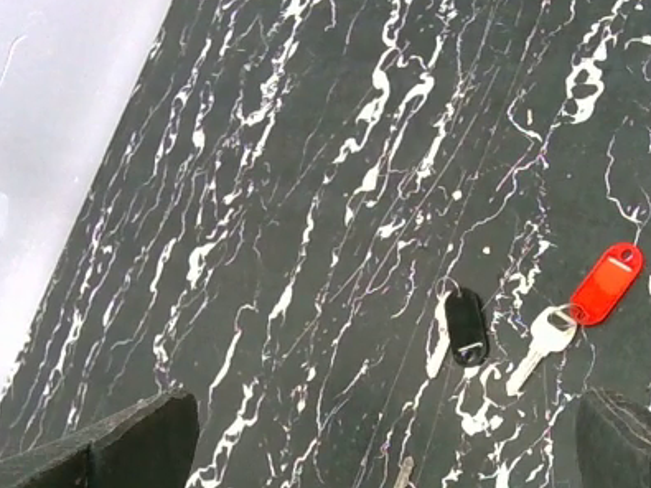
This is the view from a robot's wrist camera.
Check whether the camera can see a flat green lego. No
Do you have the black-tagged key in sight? Yes
